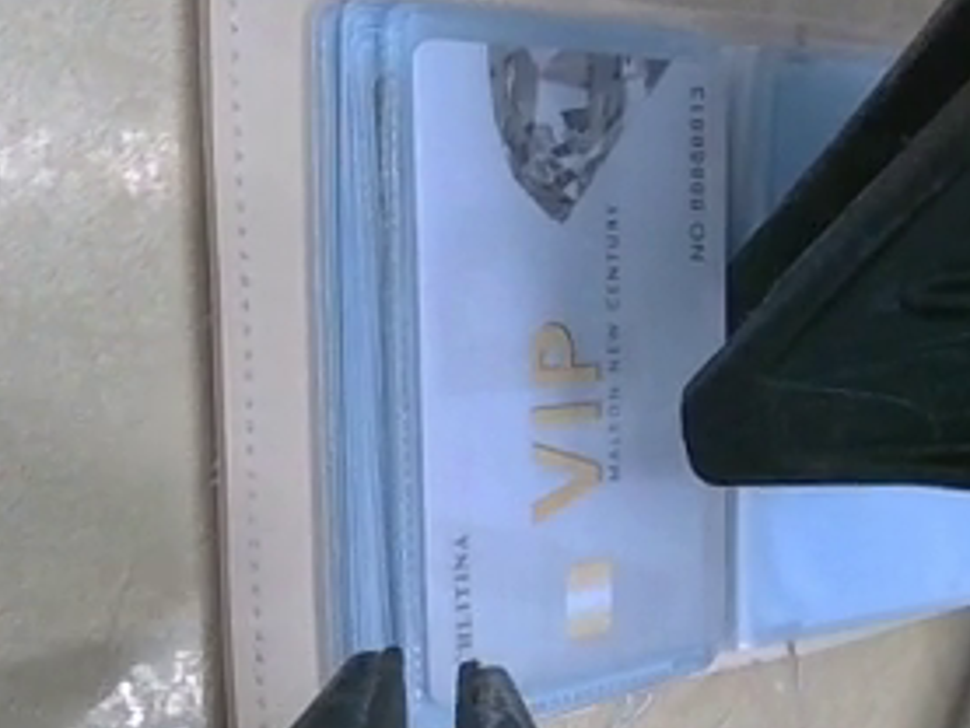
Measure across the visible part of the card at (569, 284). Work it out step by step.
True size ≈ 8.8 cm
Edge pixels: (569, 50), (569, 684)
Apparent size = 684 − 50 = 634 px
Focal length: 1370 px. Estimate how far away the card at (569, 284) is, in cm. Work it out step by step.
Depth = focal length × true size / apparent size = 1370 × 8.8 / 634 = 19.0 cm
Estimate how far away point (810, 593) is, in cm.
22.5
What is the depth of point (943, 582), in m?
0.248
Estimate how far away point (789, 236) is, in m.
0.196
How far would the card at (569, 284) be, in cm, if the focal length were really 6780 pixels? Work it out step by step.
Depth = focal length × true size / apparent size = 6780 × 8.8 / 634 = 94.1 cm
